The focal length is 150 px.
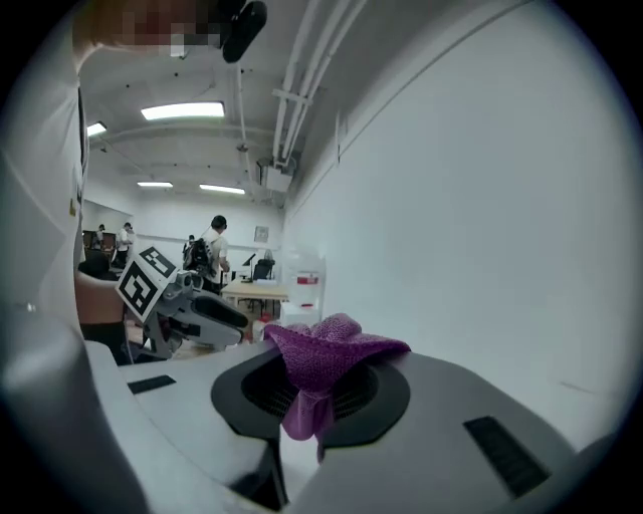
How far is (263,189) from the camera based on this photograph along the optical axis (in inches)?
143.54

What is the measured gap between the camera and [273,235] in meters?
4.586

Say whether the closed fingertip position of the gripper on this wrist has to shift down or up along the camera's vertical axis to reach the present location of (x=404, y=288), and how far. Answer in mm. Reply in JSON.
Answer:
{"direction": "down", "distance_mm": 61}

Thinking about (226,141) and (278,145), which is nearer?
(278,145)

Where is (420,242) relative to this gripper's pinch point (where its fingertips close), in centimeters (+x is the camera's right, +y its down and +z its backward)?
(34.0, -10.2, -35.5)

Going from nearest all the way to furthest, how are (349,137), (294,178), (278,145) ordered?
(349,137) < (278,145) < (294,178)

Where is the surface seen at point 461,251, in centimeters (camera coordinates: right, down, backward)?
(37.9, -1.5, -32.8)

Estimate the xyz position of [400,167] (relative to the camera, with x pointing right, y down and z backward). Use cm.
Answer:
(33.5, -38.4, -55.4)

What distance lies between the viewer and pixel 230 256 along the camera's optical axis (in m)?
4.105

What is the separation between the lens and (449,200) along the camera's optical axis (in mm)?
363

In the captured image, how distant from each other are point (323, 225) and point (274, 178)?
198.9 centimetres

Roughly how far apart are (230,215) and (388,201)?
15.307ft

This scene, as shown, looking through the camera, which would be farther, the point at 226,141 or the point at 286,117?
the point at 226,141

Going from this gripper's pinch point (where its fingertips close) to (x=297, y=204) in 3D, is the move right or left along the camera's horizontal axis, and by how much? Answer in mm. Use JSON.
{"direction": "left", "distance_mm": 425}

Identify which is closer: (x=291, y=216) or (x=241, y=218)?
(x=291, y=216)

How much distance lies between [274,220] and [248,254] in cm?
131.8

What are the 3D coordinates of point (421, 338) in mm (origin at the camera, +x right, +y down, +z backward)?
(316, 260, -400)

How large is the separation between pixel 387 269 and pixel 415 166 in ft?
1.402

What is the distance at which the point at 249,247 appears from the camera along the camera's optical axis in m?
4.336

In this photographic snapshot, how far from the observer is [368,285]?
2.285 feet

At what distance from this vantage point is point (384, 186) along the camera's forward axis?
64.8 cm

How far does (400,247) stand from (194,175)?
185.75 inches

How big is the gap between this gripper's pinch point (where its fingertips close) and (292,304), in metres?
1.177

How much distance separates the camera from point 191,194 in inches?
139.37

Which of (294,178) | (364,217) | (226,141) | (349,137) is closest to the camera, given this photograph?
(364,217)

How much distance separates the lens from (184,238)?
354.6 centimetres

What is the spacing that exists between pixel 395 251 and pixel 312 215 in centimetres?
127.8
